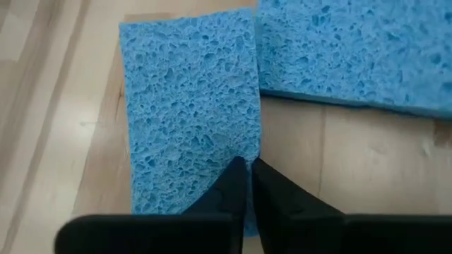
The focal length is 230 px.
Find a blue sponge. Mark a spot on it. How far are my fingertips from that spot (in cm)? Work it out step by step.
Where the fingertips would meet: pixel (247, 167), depth ≈ 10.9 cm
Blue sponge: pixel (191, 62), depth ≈ 10.1 cm
Ahead = object depth − fingertip depth = 10.1 − 10.9 = -0.8 cm
Right of the fingertips ≈ -2.5 cm
Down from the fingertips ≈ -4.7 cm
Distance = √(ahead² + right² + down²) = √((-0.8)² + (-2.5)² + (-4.7)²) = 5.4 cm
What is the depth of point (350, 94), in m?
0.099
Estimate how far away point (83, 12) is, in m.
0.151
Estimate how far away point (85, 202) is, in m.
0.132
